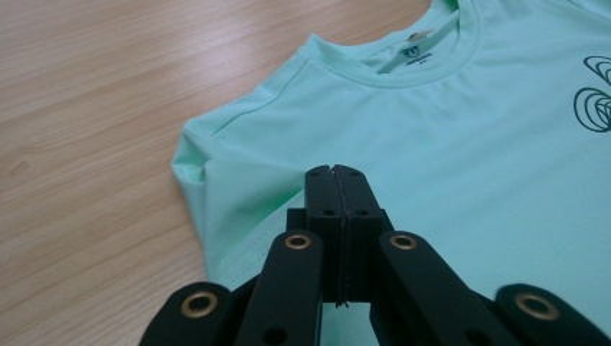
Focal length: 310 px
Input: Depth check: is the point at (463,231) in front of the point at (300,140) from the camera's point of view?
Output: Yes
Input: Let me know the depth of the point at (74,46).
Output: Approximately 211 mm.
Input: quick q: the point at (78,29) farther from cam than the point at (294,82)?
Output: Yes
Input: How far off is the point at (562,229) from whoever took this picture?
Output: Looks like 140 mm.
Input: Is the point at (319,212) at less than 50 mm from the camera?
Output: No
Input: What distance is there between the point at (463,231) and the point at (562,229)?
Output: Roughly 45 mm.
